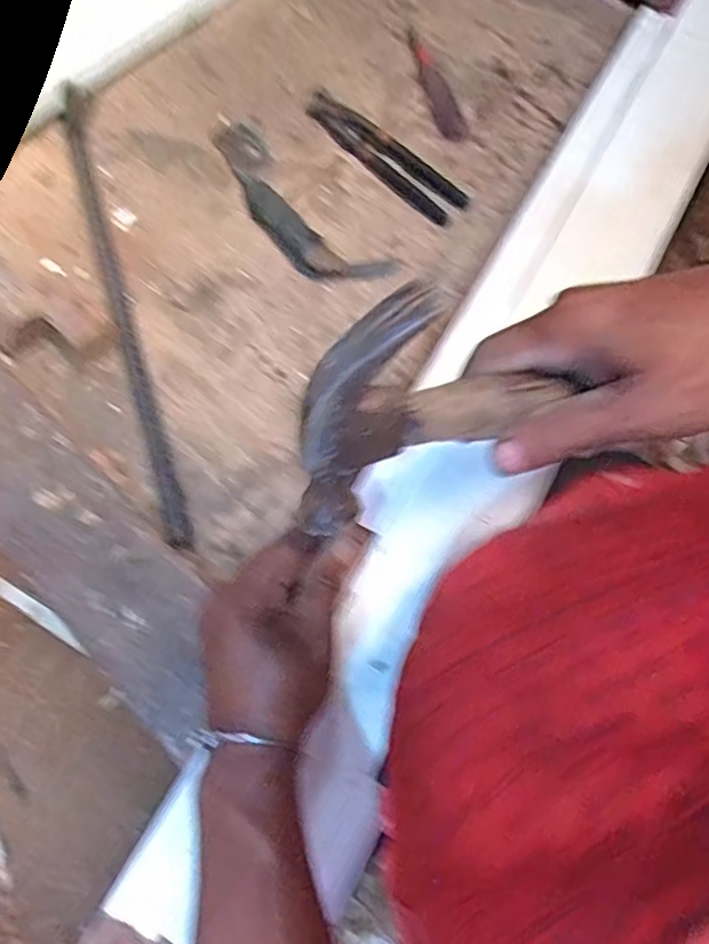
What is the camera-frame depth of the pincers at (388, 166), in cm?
72.0
